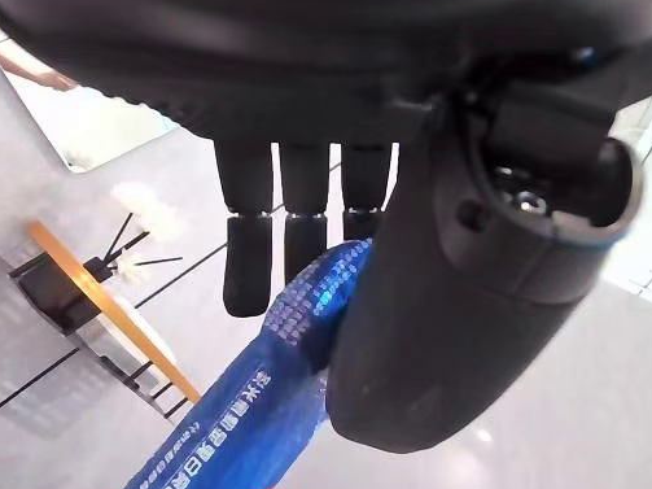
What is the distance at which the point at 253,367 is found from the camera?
0.097 meters

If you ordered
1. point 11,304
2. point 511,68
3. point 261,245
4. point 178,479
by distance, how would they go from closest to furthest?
1. point 511,68
2. point 178,479
3. point 261,245
4. point 11,304

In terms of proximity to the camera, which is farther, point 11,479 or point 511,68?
point 11,479

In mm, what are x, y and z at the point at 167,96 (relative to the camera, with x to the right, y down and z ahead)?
(-22, -21, 59)

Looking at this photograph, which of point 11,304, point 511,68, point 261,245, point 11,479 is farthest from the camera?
point 11,479

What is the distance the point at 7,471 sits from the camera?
1.819 ft

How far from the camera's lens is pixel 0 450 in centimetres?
53.6

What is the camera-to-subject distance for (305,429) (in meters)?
0.098

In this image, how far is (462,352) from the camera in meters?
0.060

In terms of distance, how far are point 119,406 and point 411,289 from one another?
0.724 meters

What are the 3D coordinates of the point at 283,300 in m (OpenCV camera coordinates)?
(-0.011, 0.015, 0.106)

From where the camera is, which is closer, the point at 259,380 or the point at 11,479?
the point at 259,380

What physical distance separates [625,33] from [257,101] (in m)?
0.044

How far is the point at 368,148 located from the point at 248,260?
0.193ft

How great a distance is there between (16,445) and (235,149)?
654 mm

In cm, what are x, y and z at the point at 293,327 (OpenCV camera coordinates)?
(-0.8, 2.1, 9.7)

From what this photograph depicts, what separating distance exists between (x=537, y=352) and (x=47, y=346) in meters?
0.606

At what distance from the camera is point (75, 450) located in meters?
0.623

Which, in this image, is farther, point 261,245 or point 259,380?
point 261,245

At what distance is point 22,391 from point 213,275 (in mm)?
278

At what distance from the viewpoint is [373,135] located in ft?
0.200

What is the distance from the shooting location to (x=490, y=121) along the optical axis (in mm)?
49

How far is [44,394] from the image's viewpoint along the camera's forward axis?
542 mm
